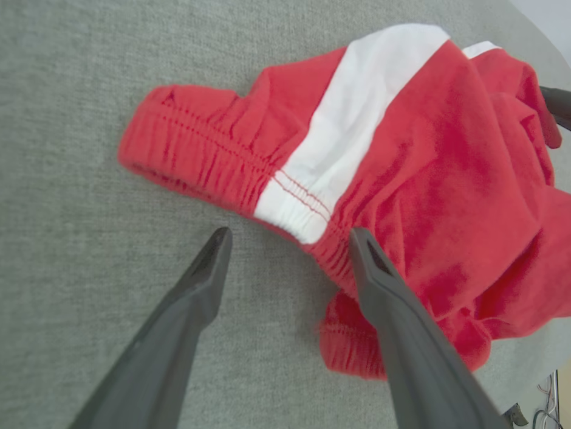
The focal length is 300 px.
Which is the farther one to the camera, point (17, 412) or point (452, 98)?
point (452, 98)

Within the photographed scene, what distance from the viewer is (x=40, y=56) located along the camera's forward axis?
7.8 centimetres

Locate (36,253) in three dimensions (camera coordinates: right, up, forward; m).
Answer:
(-0.067, -0.010, 0.078)

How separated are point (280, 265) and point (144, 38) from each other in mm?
90

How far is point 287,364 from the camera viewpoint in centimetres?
11.7

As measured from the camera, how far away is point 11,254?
7.5 centimetres

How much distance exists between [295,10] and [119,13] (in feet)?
0.231

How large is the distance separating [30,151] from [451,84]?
0.502 feet

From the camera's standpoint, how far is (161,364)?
0.203 ft

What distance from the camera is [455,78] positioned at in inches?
4.90

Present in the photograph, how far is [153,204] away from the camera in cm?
9.2

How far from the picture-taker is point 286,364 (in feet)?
0.385

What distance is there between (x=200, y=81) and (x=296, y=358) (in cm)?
11.0

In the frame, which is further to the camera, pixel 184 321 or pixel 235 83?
pixel 235 83

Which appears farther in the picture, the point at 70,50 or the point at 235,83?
the point at 235,83

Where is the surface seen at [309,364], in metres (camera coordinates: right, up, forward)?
(0.010, -0.061, 0.123)

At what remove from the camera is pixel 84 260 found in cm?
8.3

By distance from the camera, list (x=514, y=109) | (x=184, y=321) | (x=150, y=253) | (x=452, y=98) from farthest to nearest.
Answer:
1. (x=514, y=109)
2. (x=452, y=98)
3. (x=150, y=253)
4. (x=184, y=321)

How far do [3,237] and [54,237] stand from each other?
0.037ft

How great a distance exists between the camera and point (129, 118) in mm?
89

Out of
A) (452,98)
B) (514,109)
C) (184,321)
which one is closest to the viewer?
(184,321)

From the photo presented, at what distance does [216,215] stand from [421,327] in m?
0.070

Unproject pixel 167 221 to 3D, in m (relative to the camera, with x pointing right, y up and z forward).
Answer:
(-0.038, -0.002, 0.094)
